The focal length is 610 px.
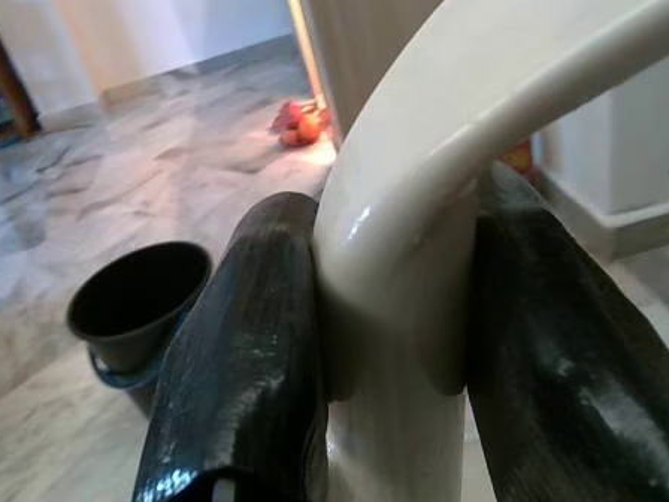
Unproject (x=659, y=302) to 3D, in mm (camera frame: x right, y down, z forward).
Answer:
(570, 89, 1085)

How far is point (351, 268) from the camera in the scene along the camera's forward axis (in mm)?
68

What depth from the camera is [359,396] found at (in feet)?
0.268

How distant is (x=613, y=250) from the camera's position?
46.69 inches

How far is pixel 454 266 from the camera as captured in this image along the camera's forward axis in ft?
0.220

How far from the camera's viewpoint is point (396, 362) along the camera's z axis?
0.074m

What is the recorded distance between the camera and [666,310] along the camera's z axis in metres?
1.070

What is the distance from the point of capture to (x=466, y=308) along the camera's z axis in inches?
2.81

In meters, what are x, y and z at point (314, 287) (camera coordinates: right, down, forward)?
(-0.002, 0.004, 0.072)

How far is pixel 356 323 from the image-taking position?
0.071m

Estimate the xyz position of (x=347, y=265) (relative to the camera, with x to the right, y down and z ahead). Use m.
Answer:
(0.001, 0.002, 0.068)

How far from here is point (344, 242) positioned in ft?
0.222
